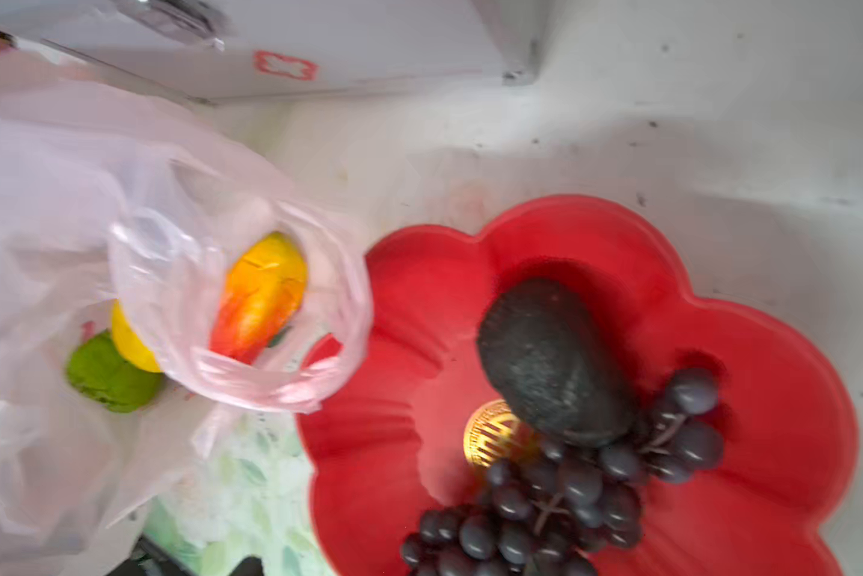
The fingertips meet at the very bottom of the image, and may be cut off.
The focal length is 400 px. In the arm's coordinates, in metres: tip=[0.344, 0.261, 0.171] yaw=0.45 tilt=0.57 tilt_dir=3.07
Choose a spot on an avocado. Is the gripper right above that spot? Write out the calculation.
Avocado: pixel (551, 368)
Going straight down, the gripper lands at: (510, 418)
Gap right in the image ≈ 0.018 m
Gap up in the image ≈ 0.027 m
Image right, in the arm's axes = (cos(yaw), sin(yaw)) = (cos(0.45), sin(0.45)) = (0.900, 0.435)
Image up, in the arm's axes = (-sin(yaw), cos(yaw)) = (-0.435, 0.900)
Move = gap right × image right + gap up × image up = 0.018 × (0.900, 0.435) + 0.027 × (-0.435, 0.900) = (0.004, 0.032) m
Goal = tip + move = (0.344, 0.261) + (0.004, 0.032) = (0.348, 0.293) m
Length of the move = √(0.004² + 0.032²) = 0.032 m
Lined up (within 0.02 m)? 0.032 ≥ 0.02, so no
